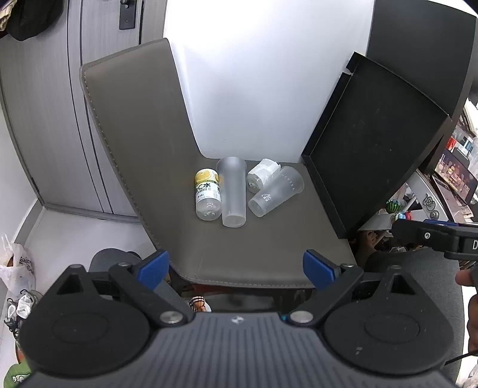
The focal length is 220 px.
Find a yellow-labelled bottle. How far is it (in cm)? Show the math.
Pixel: (207, 194)
Edge pixels: (195, 195), (220, 194)
Apparent size = √((220 − 195)² + (195 − 194)²) = 25 px
Real size ≈ 5.8 cm
Distance from the camera = focal length × real size / apparent size = 220 × 5.8 / 25 = 51.0 cm
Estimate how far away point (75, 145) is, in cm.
72.0
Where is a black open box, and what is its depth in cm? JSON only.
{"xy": [376, 149], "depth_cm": 43.6}
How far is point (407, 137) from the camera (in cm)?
34.4
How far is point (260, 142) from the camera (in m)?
0.685
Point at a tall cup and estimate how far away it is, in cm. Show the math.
Pixel: (232, 192)
Edge pixels: (220, 192), (245, 192)
Apparent size = 245 − 220 = 25 px
Real size ≈ 6.4 cm
Distance from the camera = focal length × real size / apparent size = 220 × 6.4 / 25 = 56.3 cm
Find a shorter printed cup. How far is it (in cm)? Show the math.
Pixel: (276, 191)
Edge pixels: (267, 180), (282, 203)
Apparent size = √((282 − 267)² + (203 − 180)²) = 27 px
Real size ≈ 7.0 cm
Distance from the camera = focal length × real size / apparent size = 220 × 7.0 / 27 = 57.0 cm
